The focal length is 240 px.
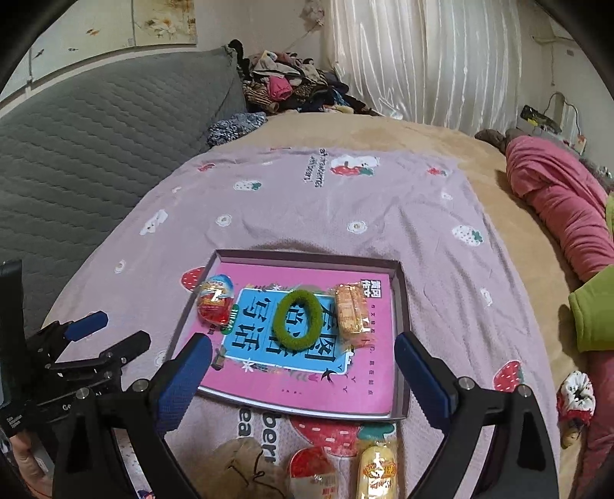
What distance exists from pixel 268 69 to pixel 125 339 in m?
1.886

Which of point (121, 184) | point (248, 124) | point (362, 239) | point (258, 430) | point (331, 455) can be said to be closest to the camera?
point (331, 455)

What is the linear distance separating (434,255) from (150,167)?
93.8 cm

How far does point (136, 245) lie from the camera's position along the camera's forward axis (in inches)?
17.81

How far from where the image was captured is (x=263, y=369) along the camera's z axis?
0.274 m

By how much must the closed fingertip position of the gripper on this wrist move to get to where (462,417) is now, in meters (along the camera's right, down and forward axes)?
(0.049, 0.011, -0.078)

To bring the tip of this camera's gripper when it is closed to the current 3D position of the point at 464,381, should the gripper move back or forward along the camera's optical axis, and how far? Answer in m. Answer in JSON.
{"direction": "back", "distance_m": 0.063}

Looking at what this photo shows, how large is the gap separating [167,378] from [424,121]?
2630 millimetres

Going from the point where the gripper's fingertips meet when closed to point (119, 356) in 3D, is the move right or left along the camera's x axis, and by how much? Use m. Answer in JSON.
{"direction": "left", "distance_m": 0.141}

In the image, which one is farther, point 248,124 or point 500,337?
point 248,124

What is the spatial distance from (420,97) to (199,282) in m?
2.493

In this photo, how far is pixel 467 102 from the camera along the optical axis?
1.542 m

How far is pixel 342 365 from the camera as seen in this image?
27.1 cm

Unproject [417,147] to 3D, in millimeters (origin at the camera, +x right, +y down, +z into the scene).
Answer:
(447, -480, 771)

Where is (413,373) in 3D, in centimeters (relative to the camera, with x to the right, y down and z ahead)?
(4.8, 4.6, 8.9)

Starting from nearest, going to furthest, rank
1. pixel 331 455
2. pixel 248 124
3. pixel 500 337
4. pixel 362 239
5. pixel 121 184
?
pixel 331 455, pixel 500 337, pixel 362 239, pixel 121 184, pixel 248 124

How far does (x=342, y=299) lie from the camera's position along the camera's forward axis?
0.302m

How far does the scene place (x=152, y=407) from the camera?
2.25 inches

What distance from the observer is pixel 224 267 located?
1.292 ft

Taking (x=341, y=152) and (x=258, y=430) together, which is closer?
(x=258, y=430)

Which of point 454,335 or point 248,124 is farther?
point 248,124

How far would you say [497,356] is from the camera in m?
0.235

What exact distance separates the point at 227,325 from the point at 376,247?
0.883 feet

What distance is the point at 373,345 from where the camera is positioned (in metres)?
0.283

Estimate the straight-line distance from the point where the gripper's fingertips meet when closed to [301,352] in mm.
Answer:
173

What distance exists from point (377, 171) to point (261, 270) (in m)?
0.432

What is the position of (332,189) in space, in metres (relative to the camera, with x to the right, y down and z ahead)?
(0.063, -0.182, 0.523)
